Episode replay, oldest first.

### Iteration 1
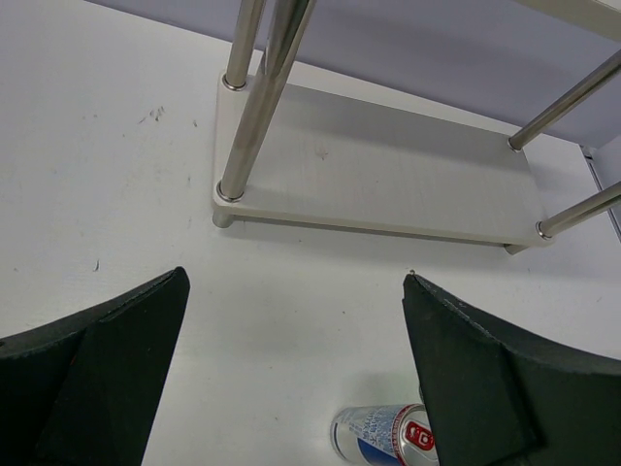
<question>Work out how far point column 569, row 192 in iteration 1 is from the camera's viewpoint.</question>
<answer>about 73.9 cm</answer>
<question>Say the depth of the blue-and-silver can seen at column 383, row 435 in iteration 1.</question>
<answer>about 30.8 cm</answer>

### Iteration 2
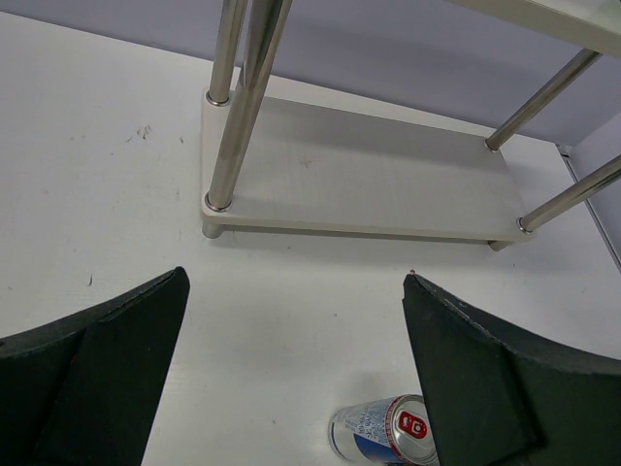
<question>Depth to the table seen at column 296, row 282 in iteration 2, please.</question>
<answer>about 47.6 cm</answer>
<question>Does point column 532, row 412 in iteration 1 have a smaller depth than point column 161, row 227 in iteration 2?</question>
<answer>yes</answer>

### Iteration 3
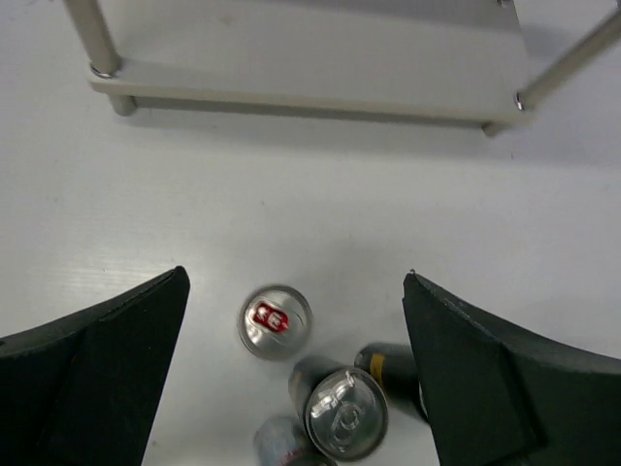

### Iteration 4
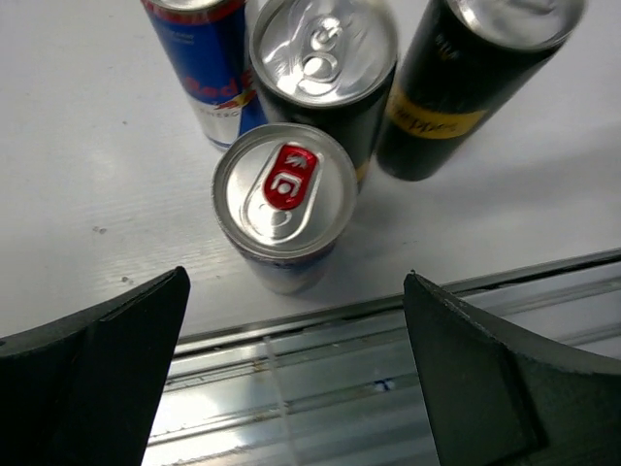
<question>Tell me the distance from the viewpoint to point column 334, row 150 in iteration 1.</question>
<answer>about 47.9 cm</answer>

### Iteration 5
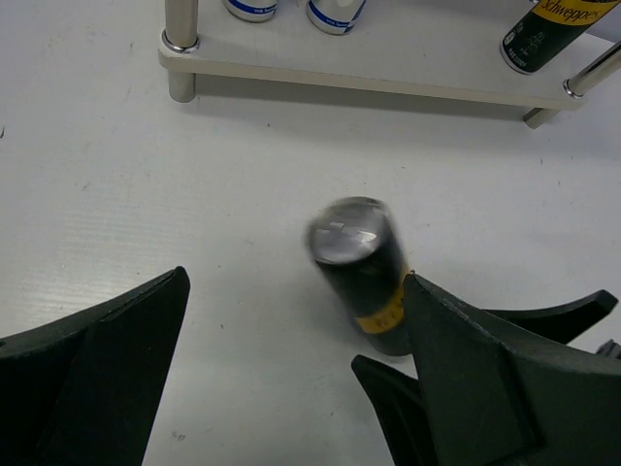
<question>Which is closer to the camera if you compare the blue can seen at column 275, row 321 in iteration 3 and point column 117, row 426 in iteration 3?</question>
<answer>point column 117, row 426 in iteration 3</answer>
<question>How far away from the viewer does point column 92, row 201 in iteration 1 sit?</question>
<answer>about 41.3 cm</answer>
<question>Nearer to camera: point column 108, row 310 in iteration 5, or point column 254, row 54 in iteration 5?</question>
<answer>point column 108, row 310 in iteration 5</answer>
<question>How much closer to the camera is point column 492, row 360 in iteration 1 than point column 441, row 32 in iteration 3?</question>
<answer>38.1 cm</answer>
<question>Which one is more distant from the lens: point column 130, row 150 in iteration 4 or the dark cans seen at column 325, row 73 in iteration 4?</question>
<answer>point column 130, row 150 in iteration 4</answer>
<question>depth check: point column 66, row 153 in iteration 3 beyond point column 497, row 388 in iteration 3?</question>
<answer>yes</answer>
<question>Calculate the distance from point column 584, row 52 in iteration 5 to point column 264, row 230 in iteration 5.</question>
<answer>about 64.5 cm</answer>
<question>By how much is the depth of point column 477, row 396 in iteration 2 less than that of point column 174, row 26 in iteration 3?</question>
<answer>29.6 cm</answer>
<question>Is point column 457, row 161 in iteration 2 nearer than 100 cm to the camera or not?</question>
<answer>yes</answer>
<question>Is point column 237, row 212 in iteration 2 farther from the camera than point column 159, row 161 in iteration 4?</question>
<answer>yes</answer>
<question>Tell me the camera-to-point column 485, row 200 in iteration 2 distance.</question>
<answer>about 57.6 cm</answer>
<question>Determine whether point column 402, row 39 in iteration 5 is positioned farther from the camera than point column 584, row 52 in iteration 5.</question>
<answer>no</answer>
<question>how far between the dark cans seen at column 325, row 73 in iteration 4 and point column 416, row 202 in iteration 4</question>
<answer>about 16.5 cm</answer>
